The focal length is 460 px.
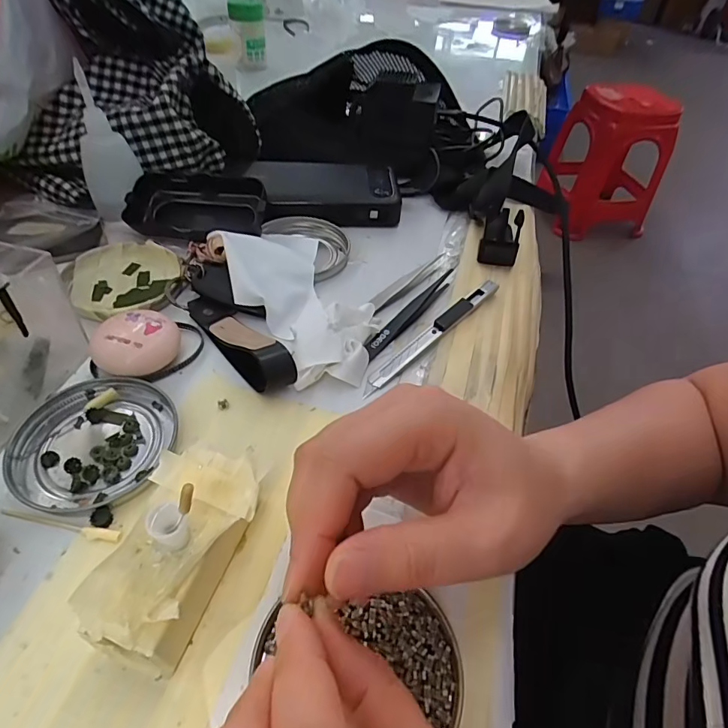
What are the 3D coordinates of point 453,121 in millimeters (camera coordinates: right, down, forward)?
(98, -265, 506)

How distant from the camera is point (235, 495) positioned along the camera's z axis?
0.197 m

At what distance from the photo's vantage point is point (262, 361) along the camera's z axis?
10.14 inches

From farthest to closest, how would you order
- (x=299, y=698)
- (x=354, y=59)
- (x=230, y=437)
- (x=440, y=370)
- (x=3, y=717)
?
(x=354, y=59)
(x=440, y=370)
(x=230, y=437)
(x=3, y=717)
(x=299, y=698)

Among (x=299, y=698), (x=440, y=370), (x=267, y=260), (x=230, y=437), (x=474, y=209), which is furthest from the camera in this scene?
(x=474, y=209)

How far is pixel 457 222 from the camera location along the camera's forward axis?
1.386ft

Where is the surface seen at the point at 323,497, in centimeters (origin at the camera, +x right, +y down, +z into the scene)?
(-1.3, 4.2, 14.6)

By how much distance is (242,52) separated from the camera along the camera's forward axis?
65.6 cm

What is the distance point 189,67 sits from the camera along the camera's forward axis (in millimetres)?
390

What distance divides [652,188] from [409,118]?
6.118ft

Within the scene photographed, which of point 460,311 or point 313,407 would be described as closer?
point 313,407

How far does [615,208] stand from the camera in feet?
6.189

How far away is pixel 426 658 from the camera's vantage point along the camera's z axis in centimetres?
18.3

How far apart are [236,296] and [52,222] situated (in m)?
0.180

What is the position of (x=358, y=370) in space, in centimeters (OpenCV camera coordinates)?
(-0.3, 0.4, 28.7)

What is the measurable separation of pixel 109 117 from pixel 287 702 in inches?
16.51

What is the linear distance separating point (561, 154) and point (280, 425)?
219.0 centimetres

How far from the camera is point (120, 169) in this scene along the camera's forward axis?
361mm

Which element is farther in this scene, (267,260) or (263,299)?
(267,260)

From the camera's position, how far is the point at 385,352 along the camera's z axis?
0.994 feet

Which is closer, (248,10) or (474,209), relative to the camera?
(474,209)

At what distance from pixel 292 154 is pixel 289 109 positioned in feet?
0.137

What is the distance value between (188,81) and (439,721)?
47.5 cm
